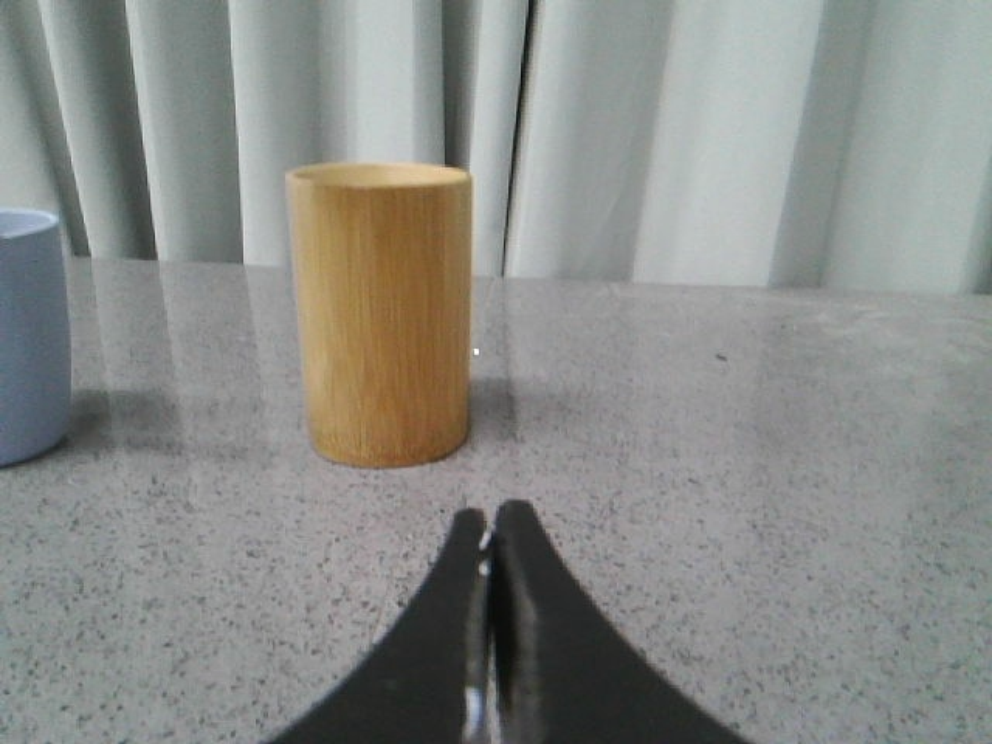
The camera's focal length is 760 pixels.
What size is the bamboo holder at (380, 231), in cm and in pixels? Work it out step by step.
Real size ≈ 14.5 cm
Edges: (378, 165), (378, 465)
Size in pixels = 465 - 165 = 300 px
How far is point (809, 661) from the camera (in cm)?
24.3
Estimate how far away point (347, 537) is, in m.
0.300
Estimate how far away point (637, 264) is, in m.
0.717
